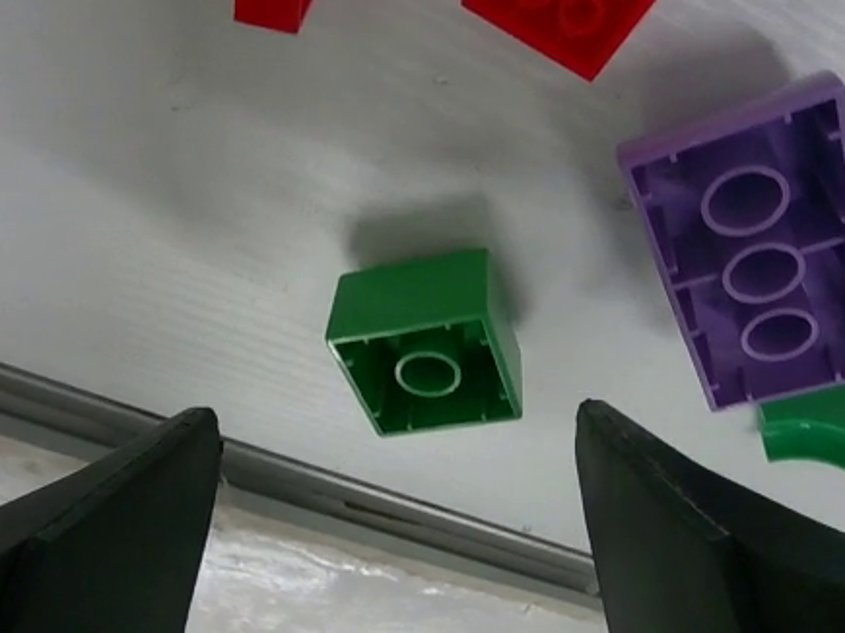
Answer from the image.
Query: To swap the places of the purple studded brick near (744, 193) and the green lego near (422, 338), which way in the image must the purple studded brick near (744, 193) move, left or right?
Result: left
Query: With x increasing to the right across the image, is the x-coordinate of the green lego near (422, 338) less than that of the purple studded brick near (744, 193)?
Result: yes
